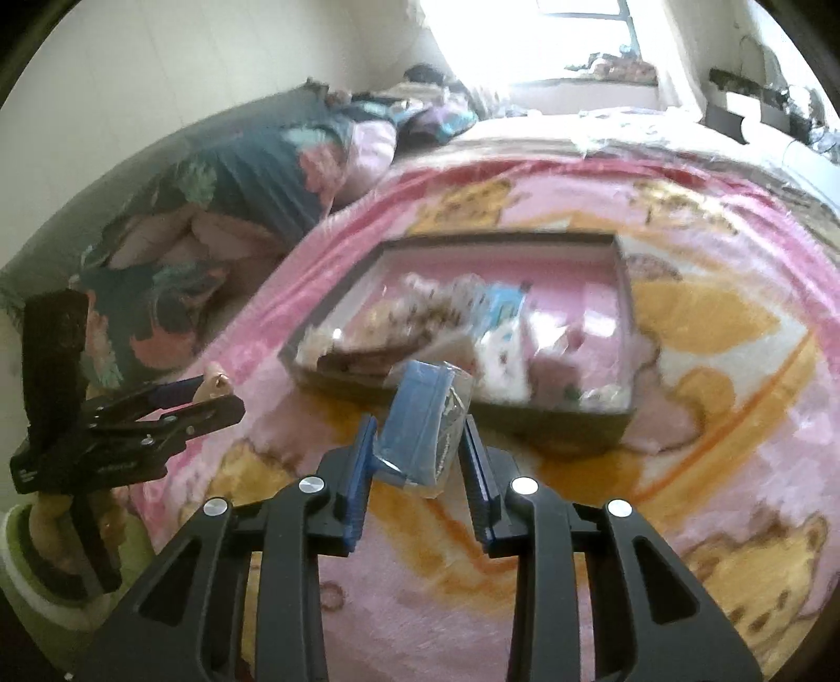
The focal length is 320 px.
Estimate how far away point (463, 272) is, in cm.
37.1
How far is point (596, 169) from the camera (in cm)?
49.3
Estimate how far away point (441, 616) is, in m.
0.129
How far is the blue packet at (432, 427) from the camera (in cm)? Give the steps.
True size ≈ 2.7 cm
Edge pixels: (387, 414), (460, 436)
Size in pixels = √((460 - 387)² + (436 - 414)²) = 76 px
Distance from the camera = focal length × true size / size in pixels = 320 × 2.7 / 76 = 11.4 cm
